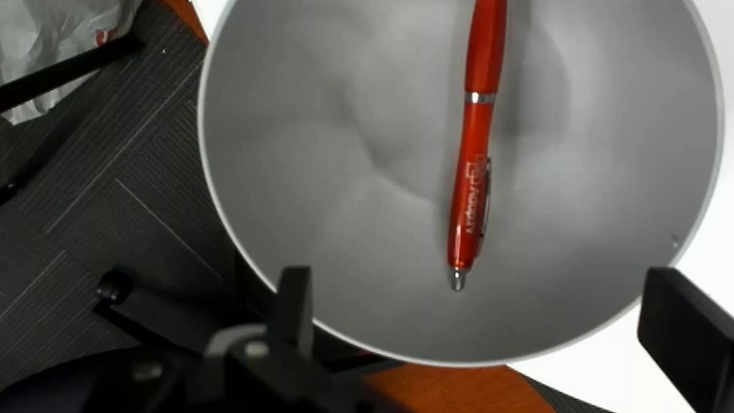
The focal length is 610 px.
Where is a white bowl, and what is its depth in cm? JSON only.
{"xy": [321, 169], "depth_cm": 27.0}
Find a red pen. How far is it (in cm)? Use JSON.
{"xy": [475, 128], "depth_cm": 24.9}
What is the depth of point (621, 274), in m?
0.222
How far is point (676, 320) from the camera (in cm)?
14.1
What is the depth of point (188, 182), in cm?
123.2
